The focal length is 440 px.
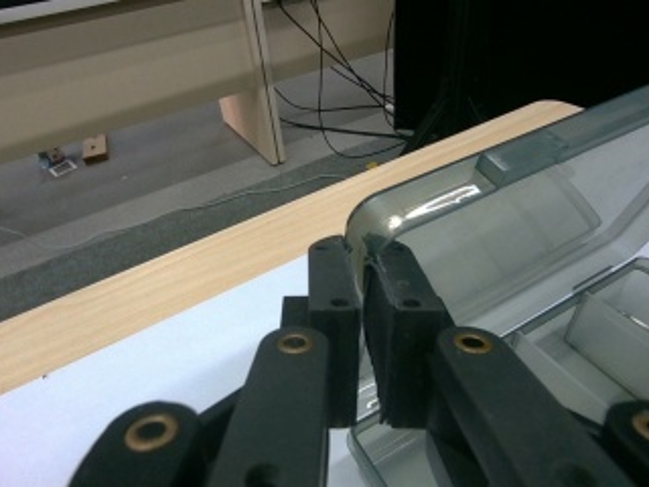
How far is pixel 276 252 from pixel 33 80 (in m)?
1.26

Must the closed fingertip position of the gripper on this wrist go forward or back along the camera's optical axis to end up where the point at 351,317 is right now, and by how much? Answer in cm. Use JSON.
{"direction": "back", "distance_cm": 3.4}

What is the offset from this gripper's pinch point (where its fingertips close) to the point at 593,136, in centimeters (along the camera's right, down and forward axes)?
(7.9, -4.2, 3.0)

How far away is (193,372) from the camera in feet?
0.87

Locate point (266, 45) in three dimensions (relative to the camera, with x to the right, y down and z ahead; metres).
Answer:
(-0.198, -0.675, 1.497)

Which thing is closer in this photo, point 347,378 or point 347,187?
point 347,378

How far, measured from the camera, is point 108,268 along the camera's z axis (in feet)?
4.50

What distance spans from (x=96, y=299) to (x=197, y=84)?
4.262 feet

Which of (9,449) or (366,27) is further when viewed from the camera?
(366,27)

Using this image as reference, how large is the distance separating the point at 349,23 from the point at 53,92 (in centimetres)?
101.3

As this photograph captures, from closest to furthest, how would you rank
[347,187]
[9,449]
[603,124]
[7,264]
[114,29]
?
[603,124] < [9,449] < [347,187] < [114,29] < [7,264]

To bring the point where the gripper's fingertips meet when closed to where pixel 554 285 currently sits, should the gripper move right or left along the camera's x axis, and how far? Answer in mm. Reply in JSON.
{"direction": "right", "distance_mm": 117}

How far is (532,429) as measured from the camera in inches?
2.08

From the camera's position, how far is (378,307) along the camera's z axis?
0.09 m

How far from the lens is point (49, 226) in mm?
1579

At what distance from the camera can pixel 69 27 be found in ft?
3.99

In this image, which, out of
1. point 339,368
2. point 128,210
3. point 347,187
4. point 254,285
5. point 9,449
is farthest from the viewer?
point 128,210

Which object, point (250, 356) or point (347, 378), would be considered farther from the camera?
point (250, 356)

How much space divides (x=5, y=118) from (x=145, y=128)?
37.98 inches

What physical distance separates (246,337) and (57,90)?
4.417 feet

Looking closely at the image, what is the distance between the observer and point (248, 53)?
151.2 centimetres

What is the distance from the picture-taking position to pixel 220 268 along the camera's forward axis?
36.5cm

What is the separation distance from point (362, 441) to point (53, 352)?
0.24 metres

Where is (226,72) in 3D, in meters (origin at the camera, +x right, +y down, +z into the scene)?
(-0.339, -0.589, 1.506)

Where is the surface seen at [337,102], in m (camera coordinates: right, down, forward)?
(0.065, -0.708, 2.212)

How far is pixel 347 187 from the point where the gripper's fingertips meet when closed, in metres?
0.34

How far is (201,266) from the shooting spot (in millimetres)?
369
